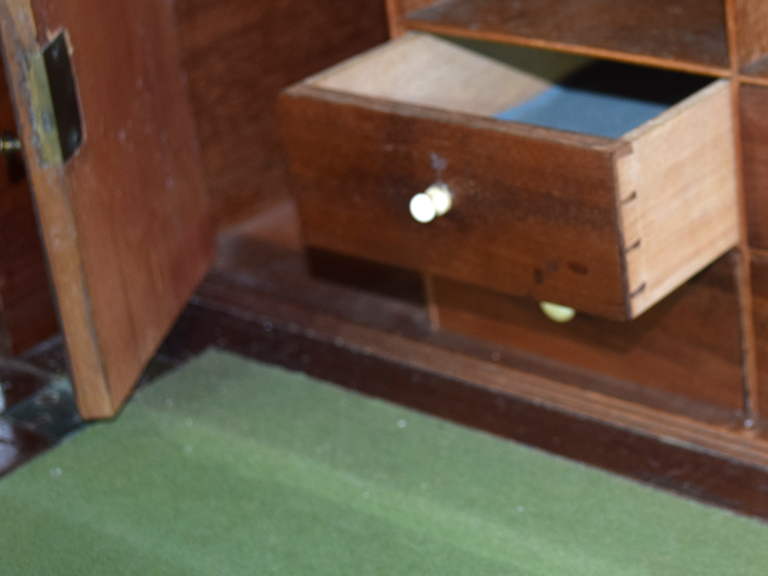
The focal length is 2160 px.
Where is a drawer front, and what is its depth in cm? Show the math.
Location: (489, 181)
Edge pixels: (285, 143), (620, 249)
Apparent span = sqrt((620 - 285)**2 + (249 - 143)**2) = 351 px
Actual span ~ 13.8 cm
Depth = focal length * actual span / apparent span = 2160 * 13.8 / 351 = 84.9 cm
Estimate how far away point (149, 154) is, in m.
0.960
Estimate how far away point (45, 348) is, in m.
1.022
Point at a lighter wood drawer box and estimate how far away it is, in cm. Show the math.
Location: (512, 175)
Edge pixels: (284, 136), (736, 214)
Apparent span = sqrt((736 - 284)**2 + (214 - 136)**2) = 459 px
Actual span ~ 18.0 cm
Depth = focal length * actual span / apparent span = 2160 * 18.0 / 459 = 84.7 cm
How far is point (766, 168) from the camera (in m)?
0.854
